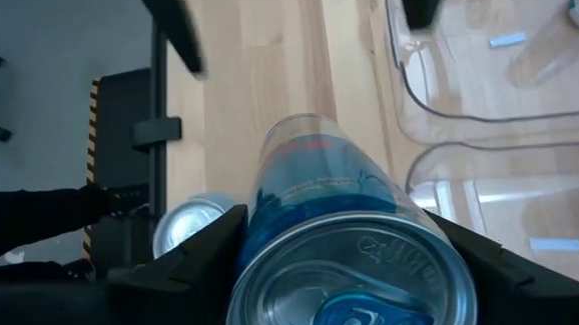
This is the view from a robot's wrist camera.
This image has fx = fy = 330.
Which is farther from the spot the photo was taken from, the spot at <84, 71> or the spot at <247, 88>?
The spot at <84, 71>.
Which is farther from the spot the photo was taken from, the spot at <479, 87> or the spot at <62, 8>?
The spot at <62, 8>.
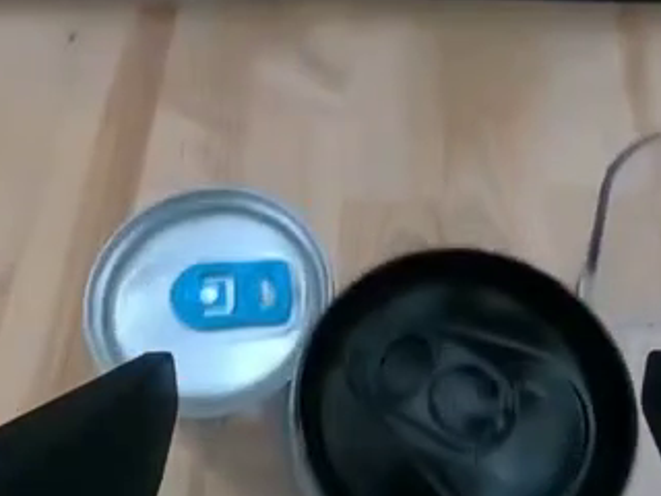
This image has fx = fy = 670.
Which is farther from the spot the photo was taken from, the spot at <604, 408> or the spot at <581, 116>?
The spot at <581, 116>.
Which is farther from the spot the photo was taken from, the spot at <29, 379> or the spot at <372, 108>?
The spot at <372, 108>.
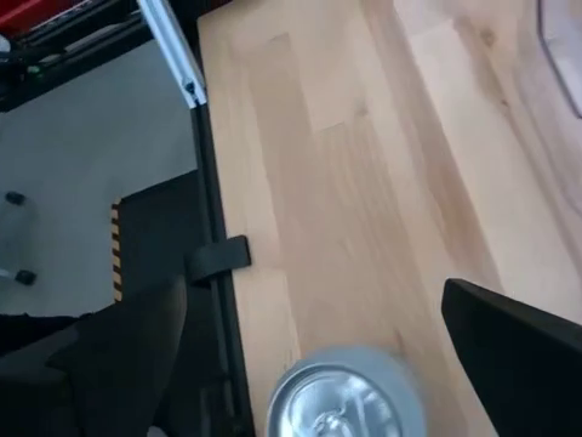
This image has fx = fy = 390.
Which is farther from the spot the photo was taken from, the spot at <154, 120> or the spot at <103, 328>?
The spot at <154, 120>.
Which is farther from the spot the photo was taken from, the spot at <56, 250> or the spot at <496, 234>?
The spot at <56, 250>.
